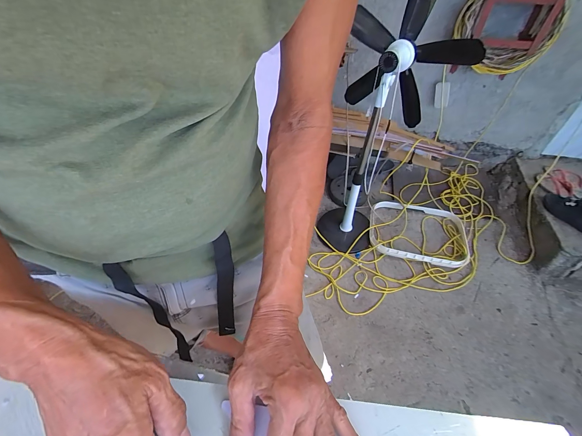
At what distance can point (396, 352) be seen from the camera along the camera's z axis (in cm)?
101.2

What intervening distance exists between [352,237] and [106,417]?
4.028ft

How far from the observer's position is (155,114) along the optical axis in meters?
0.211

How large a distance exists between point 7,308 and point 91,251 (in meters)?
0.080

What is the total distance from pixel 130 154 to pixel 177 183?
0.144ft

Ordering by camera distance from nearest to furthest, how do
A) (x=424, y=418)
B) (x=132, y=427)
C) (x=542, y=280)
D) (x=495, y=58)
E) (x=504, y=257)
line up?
(x=132, y=427) < (x=424, y=418) < (x=495, y=58) < (x=542, y=280) < (x=504, y=257)

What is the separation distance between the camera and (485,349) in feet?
3.361

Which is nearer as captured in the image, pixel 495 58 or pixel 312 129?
pixel 312 129

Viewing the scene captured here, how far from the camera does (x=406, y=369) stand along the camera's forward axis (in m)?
0.963

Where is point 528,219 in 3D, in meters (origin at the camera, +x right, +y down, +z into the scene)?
(1.108, 0.006, 1.256)

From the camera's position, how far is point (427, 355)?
39.42 inches

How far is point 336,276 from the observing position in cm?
120.2

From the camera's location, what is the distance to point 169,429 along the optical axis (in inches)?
8.21

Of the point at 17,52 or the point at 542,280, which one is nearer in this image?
the point at 17,52

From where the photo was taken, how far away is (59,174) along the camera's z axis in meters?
0.195

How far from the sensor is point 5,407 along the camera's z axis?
0.272 meters

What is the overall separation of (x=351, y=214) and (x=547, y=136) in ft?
3.631

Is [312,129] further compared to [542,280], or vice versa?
[542,280]

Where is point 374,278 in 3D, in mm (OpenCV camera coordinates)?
(369, 269, 1191)

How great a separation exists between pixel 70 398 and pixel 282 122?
11.74 inches

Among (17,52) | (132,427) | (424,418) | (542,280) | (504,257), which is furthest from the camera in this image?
(504,257)

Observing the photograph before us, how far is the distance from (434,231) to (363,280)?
1.588 feet

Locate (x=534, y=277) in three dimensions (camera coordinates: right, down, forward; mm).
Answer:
(1073, 261, 1186)
